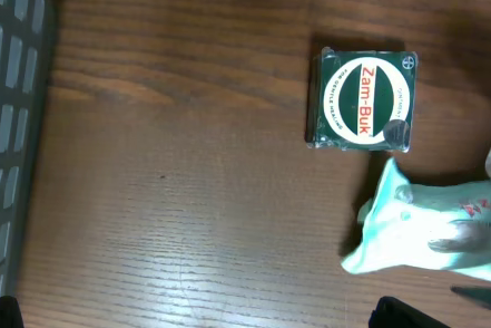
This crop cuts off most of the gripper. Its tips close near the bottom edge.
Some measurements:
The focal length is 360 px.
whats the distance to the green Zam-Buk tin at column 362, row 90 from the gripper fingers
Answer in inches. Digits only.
7.9

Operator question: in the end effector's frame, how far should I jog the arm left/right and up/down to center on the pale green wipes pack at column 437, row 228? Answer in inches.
right: 6.1, down: 2.0

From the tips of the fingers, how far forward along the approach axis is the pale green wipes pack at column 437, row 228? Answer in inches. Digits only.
4.9

